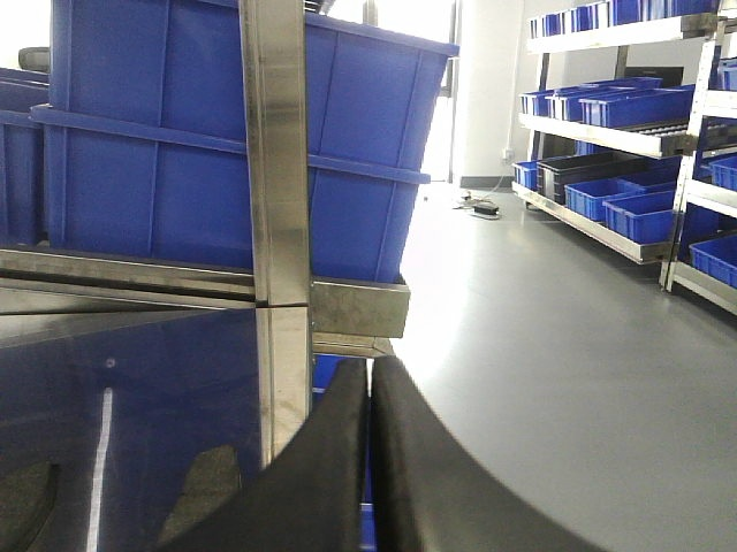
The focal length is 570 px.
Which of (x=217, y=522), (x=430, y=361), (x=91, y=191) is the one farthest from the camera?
(x=430, y=361)

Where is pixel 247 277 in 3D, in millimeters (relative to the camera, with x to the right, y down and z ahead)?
(-147, 23, 691)

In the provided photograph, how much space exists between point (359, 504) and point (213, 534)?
19 mm

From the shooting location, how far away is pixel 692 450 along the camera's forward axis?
6.290ft

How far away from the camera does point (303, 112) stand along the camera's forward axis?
0.600 meters

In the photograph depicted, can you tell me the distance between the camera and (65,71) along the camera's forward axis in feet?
2.130

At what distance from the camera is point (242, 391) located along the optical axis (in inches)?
18.89

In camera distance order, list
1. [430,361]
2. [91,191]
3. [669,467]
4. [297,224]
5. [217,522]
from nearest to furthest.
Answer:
[217,522]
[297,224]
[91,191]
[669,467]
[430,361]

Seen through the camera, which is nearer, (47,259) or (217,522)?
(217,522)

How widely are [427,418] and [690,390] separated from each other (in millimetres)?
2555

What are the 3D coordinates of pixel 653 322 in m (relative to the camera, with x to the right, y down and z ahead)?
(1.398, 0.311, 2.815)

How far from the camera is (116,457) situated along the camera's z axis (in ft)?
1.286

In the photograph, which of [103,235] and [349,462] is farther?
[103,235]

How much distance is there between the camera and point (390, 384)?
0.342 ft

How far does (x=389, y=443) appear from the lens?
0.282 feet

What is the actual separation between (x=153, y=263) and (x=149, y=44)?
0.253 metres

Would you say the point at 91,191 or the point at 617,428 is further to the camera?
the point at 617,428

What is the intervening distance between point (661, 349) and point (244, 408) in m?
2.555

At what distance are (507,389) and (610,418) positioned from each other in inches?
14.91

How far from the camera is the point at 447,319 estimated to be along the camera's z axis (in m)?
2.848

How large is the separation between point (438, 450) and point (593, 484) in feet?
6.323

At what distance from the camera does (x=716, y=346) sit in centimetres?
258.8

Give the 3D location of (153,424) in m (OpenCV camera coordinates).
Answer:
(-0.161, 0.125, 0.430)
